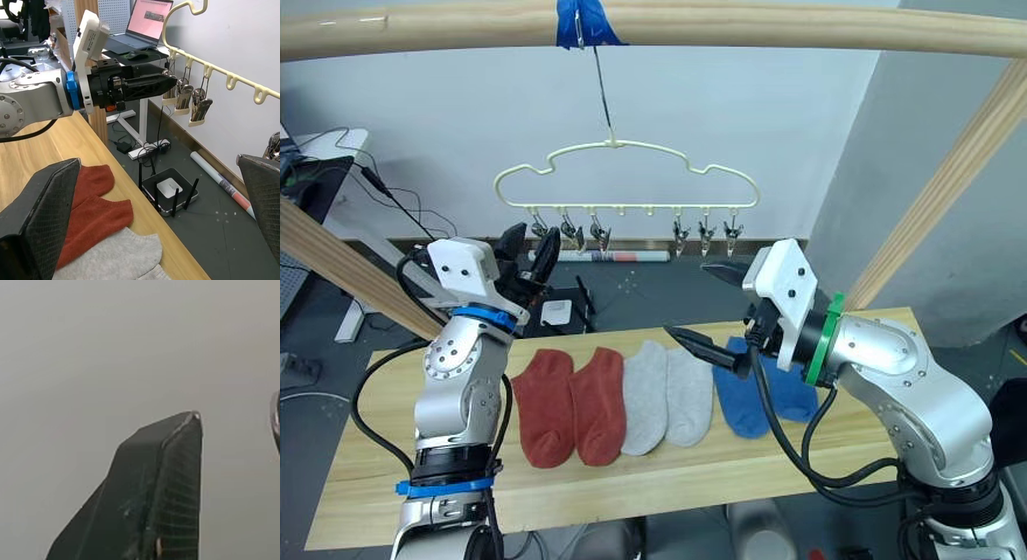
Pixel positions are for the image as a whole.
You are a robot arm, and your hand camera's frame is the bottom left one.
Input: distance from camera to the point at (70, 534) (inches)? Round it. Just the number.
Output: 3
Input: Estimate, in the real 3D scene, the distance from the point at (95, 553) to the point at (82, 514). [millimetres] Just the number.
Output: 9
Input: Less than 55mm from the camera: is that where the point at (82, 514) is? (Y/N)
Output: N
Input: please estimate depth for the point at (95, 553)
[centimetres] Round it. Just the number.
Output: 7
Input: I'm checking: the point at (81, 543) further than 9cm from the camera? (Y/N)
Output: N
